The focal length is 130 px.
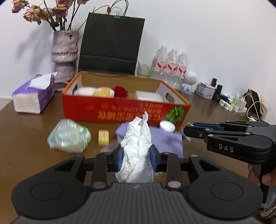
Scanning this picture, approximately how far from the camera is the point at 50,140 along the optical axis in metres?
0.18

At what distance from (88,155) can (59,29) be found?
0.53 meters

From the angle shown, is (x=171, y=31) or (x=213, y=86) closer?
(x=171, y=31)

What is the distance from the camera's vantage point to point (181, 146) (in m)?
0.26

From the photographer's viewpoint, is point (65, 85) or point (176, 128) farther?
point (65, 85)

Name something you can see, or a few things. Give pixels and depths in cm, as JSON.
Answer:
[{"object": "whole small yellow block", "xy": [104, 136], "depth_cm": 25.0}, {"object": "lilac ribbed cloth", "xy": [165, 140], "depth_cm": 27.4}, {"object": "purple tissue pack", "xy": [33, 96], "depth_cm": 24.8}, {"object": "brown wooden table", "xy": [31, 134], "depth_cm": 21.3}, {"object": "white rectangular pack", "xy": [149, 97], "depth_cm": 40.3}, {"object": "crumpled white plastic bag", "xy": [136, 146], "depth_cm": 13.7}]

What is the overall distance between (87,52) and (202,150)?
21.70 inches

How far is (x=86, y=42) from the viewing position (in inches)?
17.67

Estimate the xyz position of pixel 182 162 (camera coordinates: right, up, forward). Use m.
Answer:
(0.036, -0.037, 0.094)

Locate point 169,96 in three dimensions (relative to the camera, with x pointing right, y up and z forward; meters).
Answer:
(0.117, 0.071, 0.450)

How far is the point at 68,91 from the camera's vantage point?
0.918 feet

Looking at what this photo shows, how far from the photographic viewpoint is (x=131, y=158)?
0.13 metres

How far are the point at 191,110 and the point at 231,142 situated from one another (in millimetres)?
408

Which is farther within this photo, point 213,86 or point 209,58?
point 213,86

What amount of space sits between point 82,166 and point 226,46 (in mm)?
1004

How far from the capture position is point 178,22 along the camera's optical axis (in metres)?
0.54

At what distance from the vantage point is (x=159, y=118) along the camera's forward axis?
1.091ft

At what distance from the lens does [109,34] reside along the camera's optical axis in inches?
17.94
